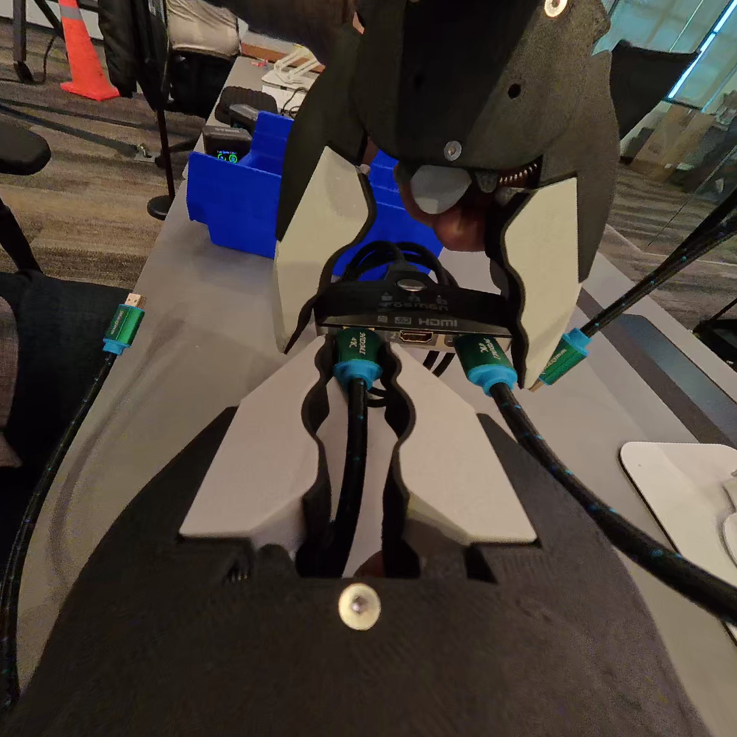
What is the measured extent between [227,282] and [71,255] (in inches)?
57.63

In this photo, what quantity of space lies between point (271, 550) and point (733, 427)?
550 millimetres

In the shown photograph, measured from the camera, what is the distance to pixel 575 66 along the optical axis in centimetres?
10.7

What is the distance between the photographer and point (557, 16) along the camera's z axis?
10.2 centimetres

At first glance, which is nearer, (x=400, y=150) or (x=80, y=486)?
(x=400, y=150)

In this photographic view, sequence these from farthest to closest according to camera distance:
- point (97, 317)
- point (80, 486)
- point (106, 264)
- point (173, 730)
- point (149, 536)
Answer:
point (106, 264), point (97, 317), point (80, 486), point (149, 536), point (173, 730)

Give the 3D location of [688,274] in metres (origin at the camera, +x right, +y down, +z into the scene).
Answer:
(2.496, -0.726, 2.743)

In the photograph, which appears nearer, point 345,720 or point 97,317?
point 345,720

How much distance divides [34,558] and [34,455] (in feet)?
0.432

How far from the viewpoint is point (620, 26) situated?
4202 mm

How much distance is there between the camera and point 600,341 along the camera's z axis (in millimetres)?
461

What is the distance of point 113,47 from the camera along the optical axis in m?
1.433

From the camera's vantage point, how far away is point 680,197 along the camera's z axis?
439.5cm

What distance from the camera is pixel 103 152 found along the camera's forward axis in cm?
198.3

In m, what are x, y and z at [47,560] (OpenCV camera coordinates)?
(-0.177, 0.106, 0.176)

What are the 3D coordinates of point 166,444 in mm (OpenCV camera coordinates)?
(-146, 55, 235)

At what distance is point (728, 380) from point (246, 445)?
63.7 cm

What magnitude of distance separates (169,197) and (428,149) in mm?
2097

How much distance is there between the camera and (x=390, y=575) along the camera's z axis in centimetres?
21.0

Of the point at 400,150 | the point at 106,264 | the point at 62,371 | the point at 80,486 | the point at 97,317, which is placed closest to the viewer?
the point at 400,150

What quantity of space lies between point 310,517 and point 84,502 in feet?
0.701

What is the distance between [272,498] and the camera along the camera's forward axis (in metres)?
0.069

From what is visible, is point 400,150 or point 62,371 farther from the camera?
point 62,371
